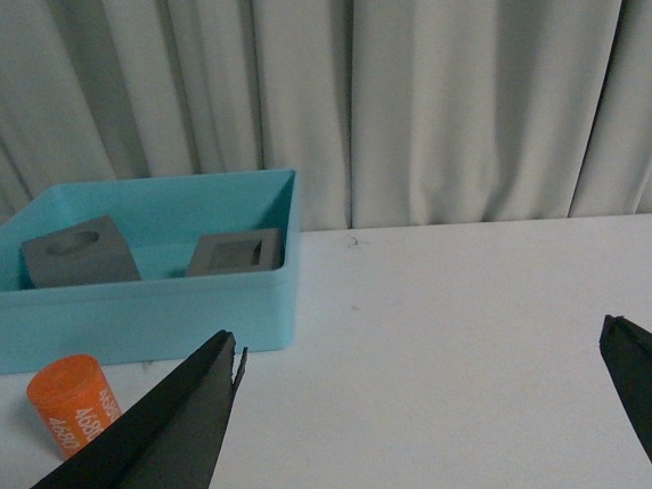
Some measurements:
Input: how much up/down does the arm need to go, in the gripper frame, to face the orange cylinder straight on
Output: 19.8 cm down
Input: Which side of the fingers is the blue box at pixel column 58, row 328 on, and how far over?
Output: 29.6 cm to the left
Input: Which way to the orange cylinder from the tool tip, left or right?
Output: left
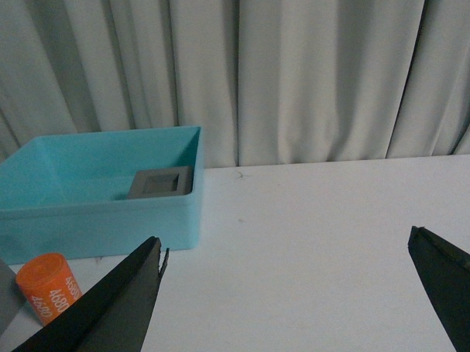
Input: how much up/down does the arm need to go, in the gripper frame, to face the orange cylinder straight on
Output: 19.3 cm down
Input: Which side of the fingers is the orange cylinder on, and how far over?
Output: 22.2 cm to the left
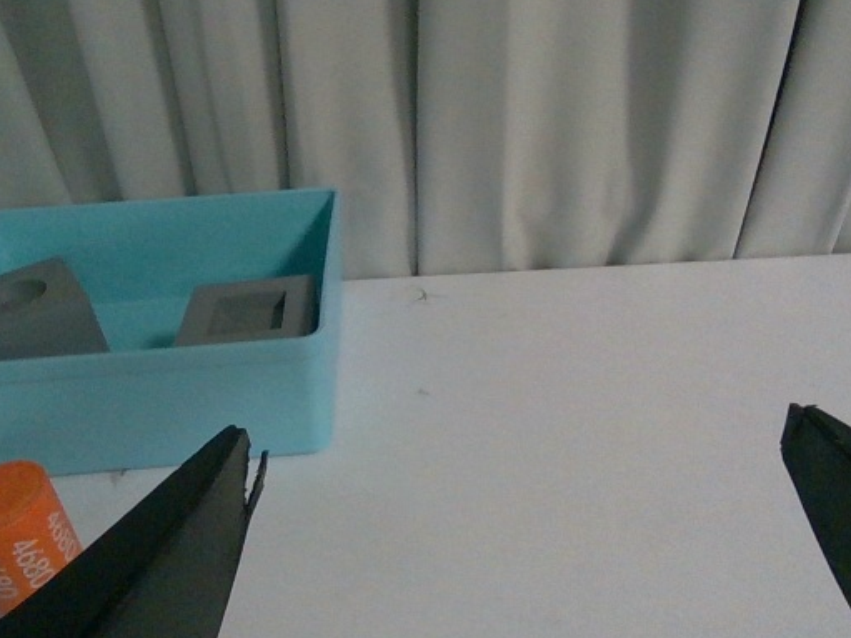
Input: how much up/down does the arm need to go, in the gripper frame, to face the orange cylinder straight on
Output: 19.2 cm down
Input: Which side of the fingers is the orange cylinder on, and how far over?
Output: 22.1 cm to the left
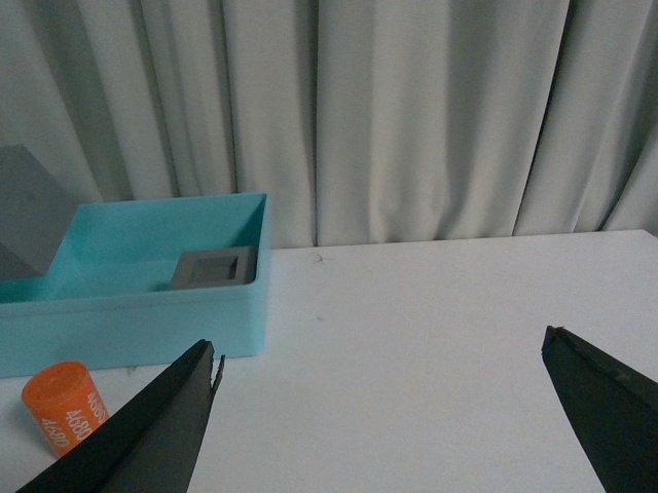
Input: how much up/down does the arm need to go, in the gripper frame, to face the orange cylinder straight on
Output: 19.2 cm down
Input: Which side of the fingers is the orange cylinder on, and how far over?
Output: 22.3 cm to the left
